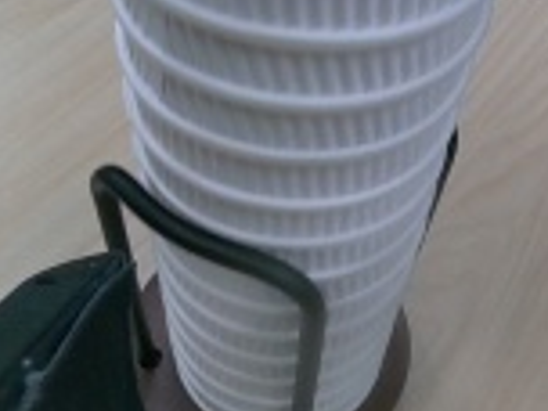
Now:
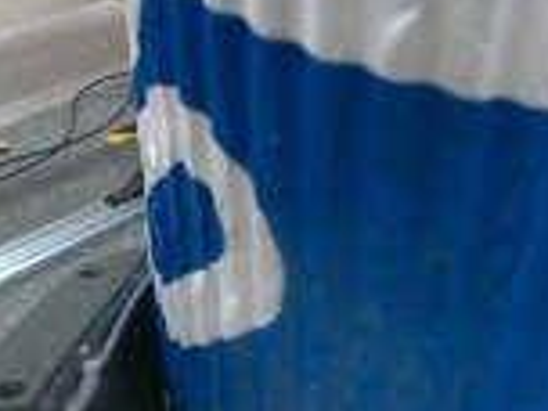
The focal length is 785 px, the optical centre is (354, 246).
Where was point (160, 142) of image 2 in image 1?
moved
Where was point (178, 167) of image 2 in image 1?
moved
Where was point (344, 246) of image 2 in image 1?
moved
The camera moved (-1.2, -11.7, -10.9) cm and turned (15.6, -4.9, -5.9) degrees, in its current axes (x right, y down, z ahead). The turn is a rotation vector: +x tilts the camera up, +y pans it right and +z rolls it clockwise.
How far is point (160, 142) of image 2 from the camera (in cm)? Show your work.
Same point in image 1: it moved, so can't triangulate
Depth ≈ 6.1 cm
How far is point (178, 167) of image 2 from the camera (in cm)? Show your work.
Same point in image 1: it moved, so can't triangulate
Depth ≈ 6.0 cm
